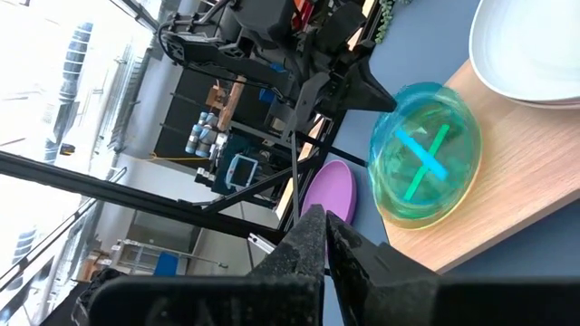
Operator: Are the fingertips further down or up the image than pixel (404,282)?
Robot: up
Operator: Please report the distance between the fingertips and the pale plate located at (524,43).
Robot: 11.0 in
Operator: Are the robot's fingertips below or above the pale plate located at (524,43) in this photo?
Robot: below
